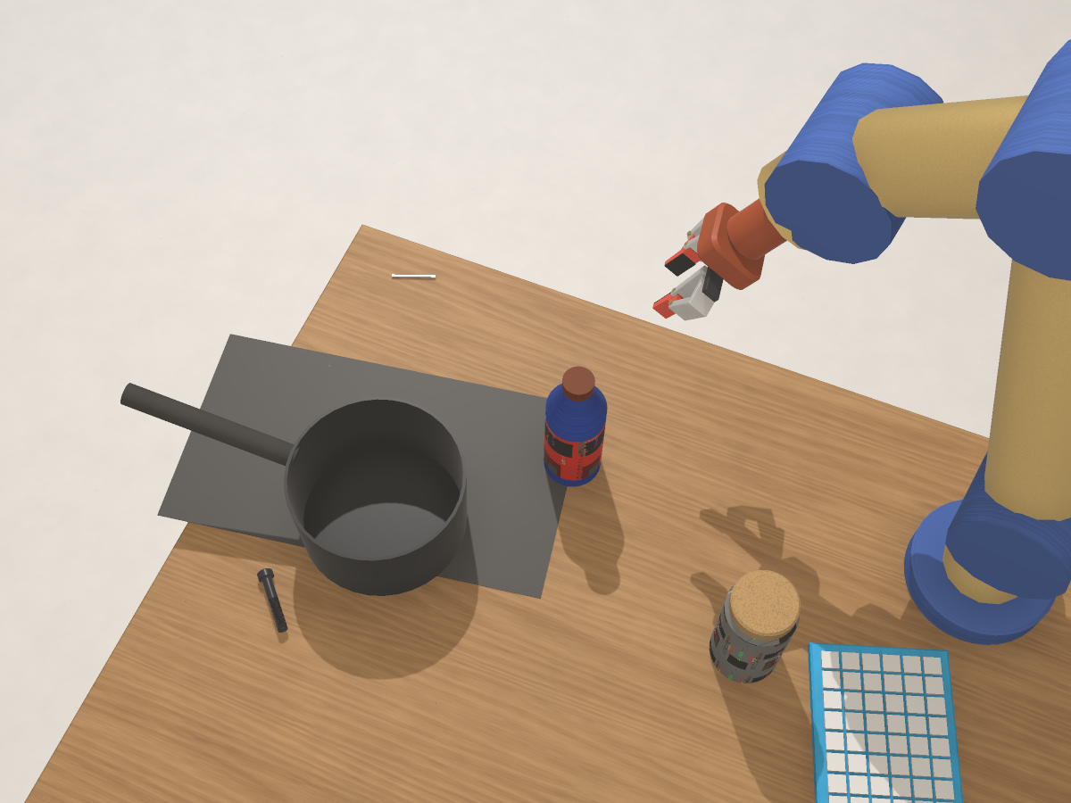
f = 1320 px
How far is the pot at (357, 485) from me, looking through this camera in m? 1.3
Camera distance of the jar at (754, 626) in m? 1.1
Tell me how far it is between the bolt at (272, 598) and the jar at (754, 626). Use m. 0.5
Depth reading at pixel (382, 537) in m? 1.3
